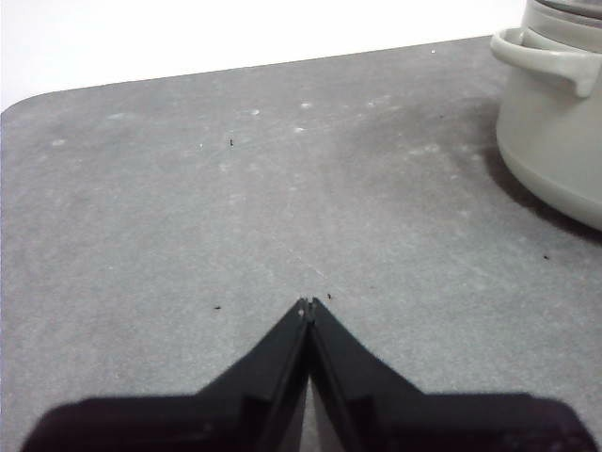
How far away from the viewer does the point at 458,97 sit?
512 mm.
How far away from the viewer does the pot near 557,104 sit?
268 mm.
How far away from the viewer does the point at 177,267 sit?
309 mm.
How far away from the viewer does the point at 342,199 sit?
362 mm.
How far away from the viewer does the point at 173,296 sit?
286 mm.
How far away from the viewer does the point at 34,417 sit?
224 mm.
